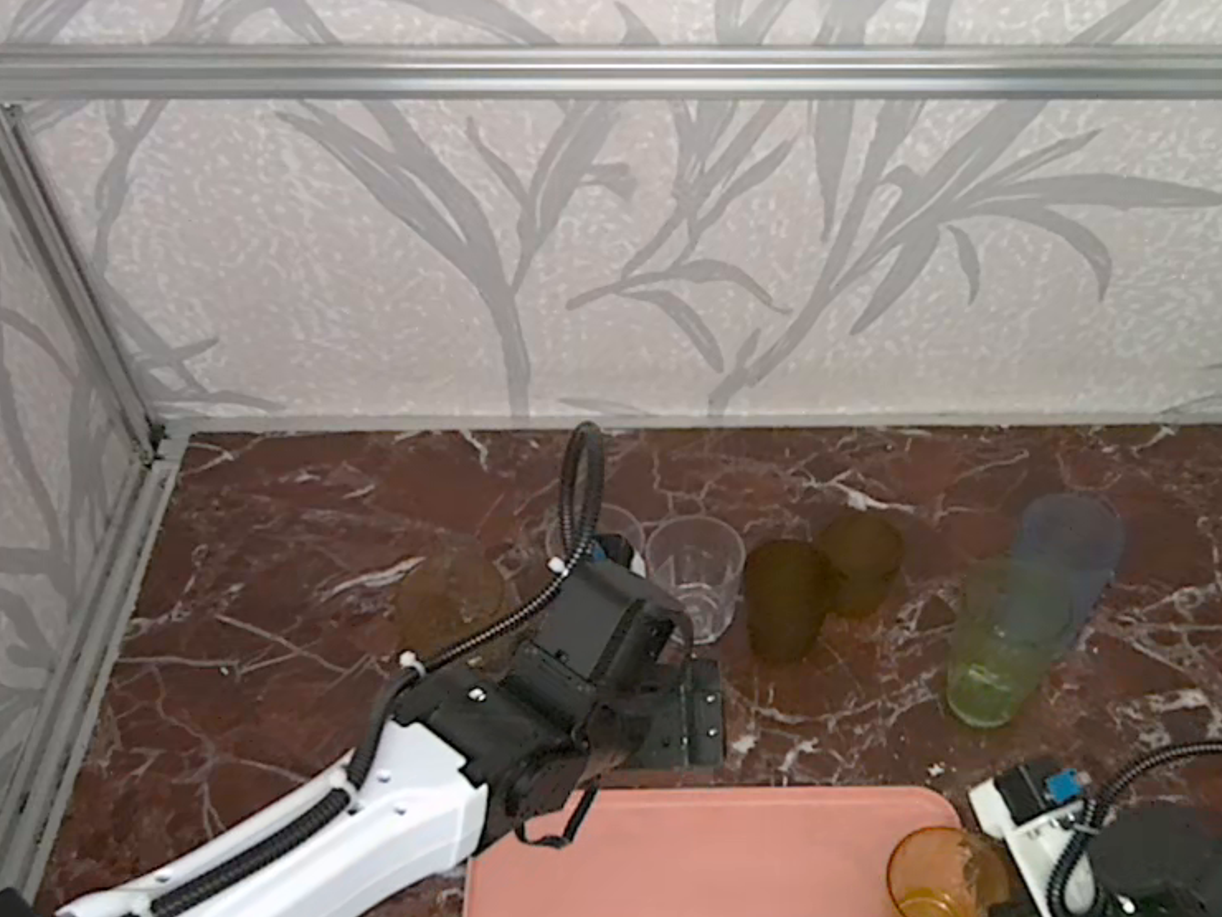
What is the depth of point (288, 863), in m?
0.50
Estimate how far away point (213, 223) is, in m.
1.10
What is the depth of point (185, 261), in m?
1.13
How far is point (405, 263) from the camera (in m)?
1.14
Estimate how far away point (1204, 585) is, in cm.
112.2
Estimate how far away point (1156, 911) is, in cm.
56.3
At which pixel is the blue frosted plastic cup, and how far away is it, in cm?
(1067, 551), 100.7 cm
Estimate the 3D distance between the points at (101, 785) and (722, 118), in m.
0.75
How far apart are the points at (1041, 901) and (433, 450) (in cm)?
77.5
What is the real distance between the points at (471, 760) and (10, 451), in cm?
71.2
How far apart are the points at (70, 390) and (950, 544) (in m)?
0.85
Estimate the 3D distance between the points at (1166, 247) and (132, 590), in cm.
101.5
